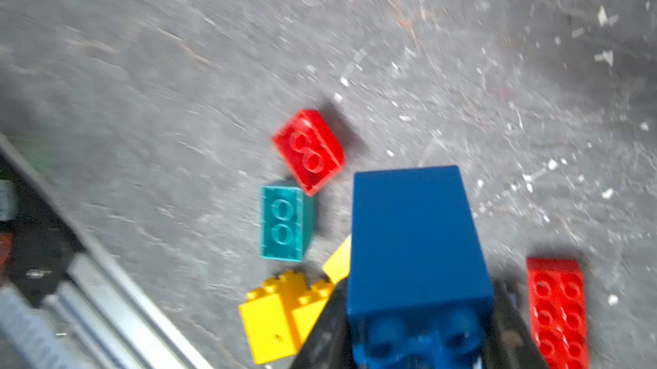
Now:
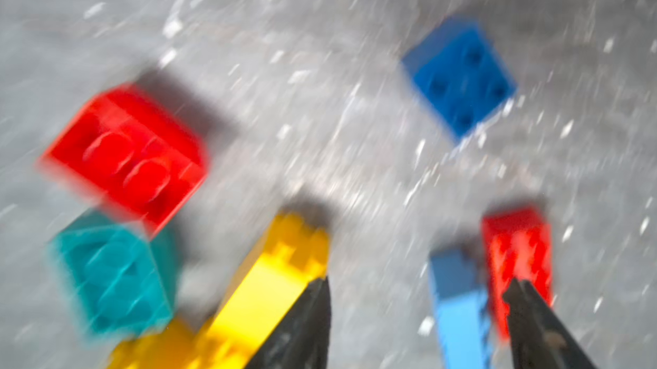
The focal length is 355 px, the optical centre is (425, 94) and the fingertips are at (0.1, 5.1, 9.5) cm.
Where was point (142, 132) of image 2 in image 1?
[316, 135]
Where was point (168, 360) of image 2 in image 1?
[291, 292]
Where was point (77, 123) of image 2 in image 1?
[288, 124]
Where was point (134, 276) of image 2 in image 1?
[289, 225]
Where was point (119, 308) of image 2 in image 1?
[277, 244]
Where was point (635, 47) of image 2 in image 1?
out of view
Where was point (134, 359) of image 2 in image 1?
[274, 284]
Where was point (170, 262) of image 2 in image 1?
[309, 224]
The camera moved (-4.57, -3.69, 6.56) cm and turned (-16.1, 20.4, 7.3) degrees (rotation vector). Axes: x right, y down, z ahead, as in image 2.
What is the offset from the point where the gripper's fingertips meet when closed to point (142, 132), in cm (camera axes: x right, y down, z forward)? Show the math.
In image 1: (316, 135)
Lens distortion: small
Corrected for the turn = (316, 135) rotated by (16.1, -20.4, -7.3) degrees = (153, 58)
Disparity in y = 58 - 132 = -74 px
Pixels from centre = 58 - 94 = -36 px
Depth = (focal length · move down - pixels from centre · move ahead) / disparity = (355 · (-3.69) - (-36) · 6.56) / (-74) = (-1309.95 - (-236.16)) / (-74) = -1073.79 / (-74) = 14.5 cm
Right of the camera ≈ -11.6 cm
Down from the camera ≈ 1.4 cm
Offset = (right, down, depth) - fingertips = (-11.6, 1.4, 14.5) - (0.1, 5.1, 9.5) = (-11.7, -3.7, 5.0) cm
Between the fingers? no
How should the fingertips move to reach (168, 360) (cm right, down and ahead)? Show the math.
In image 1: (291, 292)
Lens distortion: small
Corrected for the turn = (291, 292) rotated by (16.1, -20.4, -7.3) degrees = (172, 226)
Disparity in y = 226 - 360 = -134 px
Pixels from centre = 226 - 94 = 132 px
Depth = (focal length · move down - pixels from centre · move ahead) / disparity = (355 · (-3.69) - 132 · 6.56) / (-134) = (-1309.95 - 865.92) / (-134) = -2175.87 / (-134) = 16.2 cm
Right of the camera ≈ -11.7 cm
Down from the camera ≈ 11.4 cm
Offset = (right, down, depth) - fingertips = (-11.7, 11.4, 16.2) - (0.1, 5.1, 9.5) = (-11.8, 6.3, 6.7) cm
Between the fingers? no
